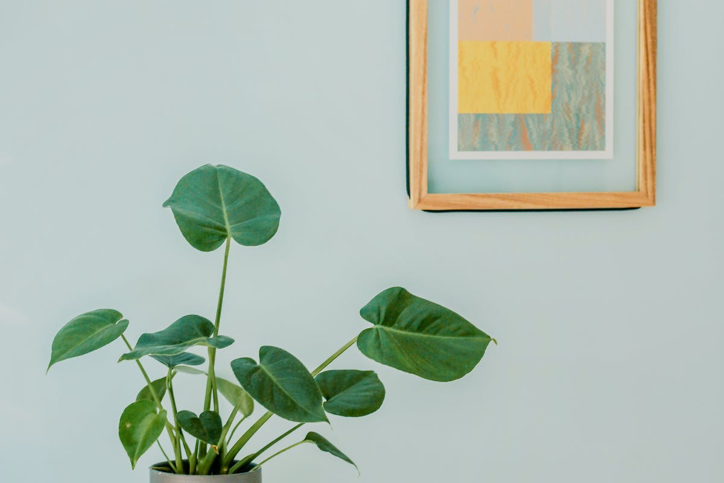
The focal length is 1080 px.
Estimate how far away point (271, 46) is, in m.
1.535
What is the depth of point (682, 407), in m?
1.597
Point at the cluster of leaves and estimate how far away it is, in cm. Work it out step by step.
Location: (276, 367)
Endpoints: (51, 353), (485, 346)
Span in the image = sqrt((485 - 51)^2 + (353 - 346)^2) = 434 px
Physical span ≈ 53.0 cm
Distance from the camera = focal length * physical span / span in the image = 1080 * 53.0 / 434 = 131.9 cm
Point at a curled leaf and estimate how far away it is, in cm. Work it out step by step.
Location: (223, 207)
Endpoints: (168, 199), (278, 218)
Span in the image = sqrt((278 - 168)^2 + (218 - 199)^2) = 112 px
Physical span ≈ 13.7 cm
Distance from the camera = focal length * physical span / span in the image = 1080 * 13.7 / 112 = 132.1 cm
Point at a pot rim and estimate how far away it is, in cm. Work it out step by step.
Location: (202, 476)
Endpoints: (148, 468), (260, 473)
Span in the image = sqrt((260 - 148)^2 + (473 - 468)^2) = 112 px
Physical span ≈ 13.7 cm
Distance from the camera = focal length * physical span / span in the image = 1080 * 13.7 / 112 = 132.1 cm
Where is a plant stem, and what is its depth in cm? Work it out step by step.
Location: (212, 349)
Endpoints: (201, 456), (229, 236)
Span in the image = sqrt((229 - 201)^2 + (456 - 236)^2) = 222 px
Physical span ≈ 27.5 cm
Distance from the camera = focal length * physical span / span in the image = 1080 * 27.5 / 222 = 133.8 cm
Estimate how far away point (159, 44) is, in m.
1.518
